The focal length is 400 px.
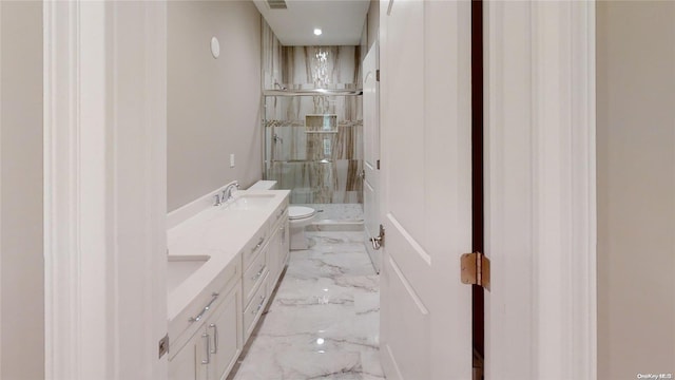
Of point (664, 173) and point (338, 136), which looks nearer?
point (664, 173)

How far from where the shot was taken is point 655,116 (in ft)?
1.99

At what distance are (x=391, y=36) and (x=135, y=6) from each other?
3.49ft

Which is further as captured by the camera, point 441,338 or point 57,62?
point 441,338

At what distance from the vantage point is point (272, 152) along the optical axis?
211 inches

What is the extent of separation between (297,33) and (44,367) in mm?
5401

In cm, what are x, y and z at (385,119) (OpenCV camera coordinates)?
(20, -29, 165)

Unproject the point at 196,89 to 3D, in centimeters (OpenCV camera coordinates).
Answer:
(-95, -68, 267)

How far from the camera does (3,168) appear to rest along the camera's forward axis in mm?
571

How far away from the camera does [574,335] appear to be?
648 millimetres

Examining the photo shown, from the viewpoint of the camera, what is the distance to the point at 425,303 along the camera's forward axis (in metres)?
1.11

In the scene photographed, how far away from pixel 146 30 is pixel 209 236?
150 cm

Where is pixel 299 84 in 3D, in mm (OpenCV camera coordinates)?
(-595, -1622, 6129)

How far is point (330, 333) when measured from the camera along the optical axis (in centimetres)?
243

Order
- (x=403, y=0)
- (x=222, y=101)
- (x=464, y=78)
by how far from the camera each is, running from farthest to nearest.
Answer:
1. (x=222, y=101)
2. (x=403, y=0)
3. (x=464, y=78)

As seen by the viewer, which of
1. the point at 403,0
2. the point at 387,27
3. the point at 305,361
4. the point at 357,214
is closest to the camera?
the point at 403,0

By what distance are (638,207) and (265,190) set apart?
3.37 m

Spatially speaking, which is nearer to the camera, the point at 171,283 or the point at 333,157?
the point at 171,283

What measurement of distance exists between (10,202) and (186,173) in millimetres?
1967

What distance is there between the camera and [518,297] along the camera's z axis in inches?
28.7

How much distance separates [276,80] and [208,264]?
4.52 m

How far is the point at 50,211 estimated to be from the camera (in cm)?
60

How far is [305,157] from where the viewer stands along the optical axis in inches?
222
